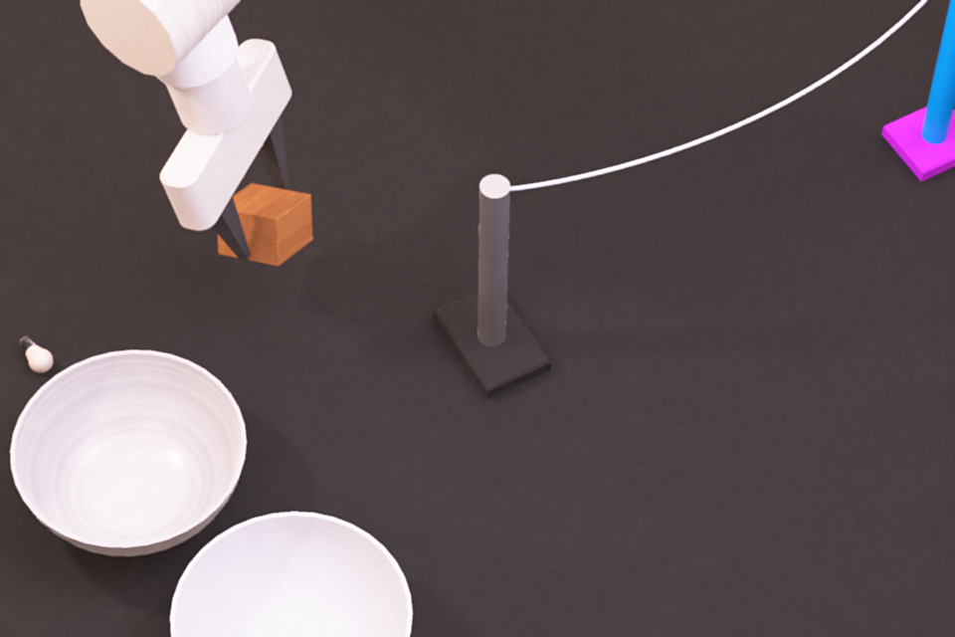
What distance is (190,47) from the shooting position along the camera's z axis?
1.974 m

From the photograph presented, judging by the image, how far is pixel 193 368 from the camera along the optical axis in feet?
7.024

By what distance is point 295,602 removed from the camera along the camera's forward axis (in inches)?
82.23

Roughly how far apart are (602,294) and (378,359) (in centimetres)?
19.8

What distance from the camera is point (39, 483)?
2119 mm

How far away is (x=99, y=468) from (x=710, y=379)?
1.644 ft

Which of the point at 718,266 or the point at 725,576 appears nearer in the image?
the point at 725,576

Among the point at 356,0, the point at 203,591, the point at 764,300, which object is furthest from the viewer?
the point at 356,0

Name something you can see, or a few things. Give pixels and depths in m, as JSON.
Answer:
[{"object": "bulb", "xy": [36, 355], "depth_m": 2.205}, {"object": "block", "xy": [272, 223], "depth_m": 2.152}]

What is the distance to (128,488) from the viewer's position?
84.64 inches

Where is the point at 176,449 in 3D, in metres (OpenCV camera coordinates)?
(-0.241, 0.105, 2.168)

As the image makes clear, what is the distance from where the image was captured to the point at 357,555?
207.3cm

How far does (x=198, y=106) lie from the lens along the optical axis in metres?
2.046

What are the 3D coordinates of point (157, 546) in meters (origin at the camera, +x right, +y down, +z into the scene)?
(-0.243, 0.173, 2.056)

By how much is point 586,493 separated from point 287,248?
0.309m

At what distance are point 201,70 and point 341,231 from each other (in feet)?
1.073

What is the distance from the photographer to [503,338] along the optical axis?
2.220m

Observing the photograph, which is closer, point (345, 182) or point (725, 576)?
point (725, 576)
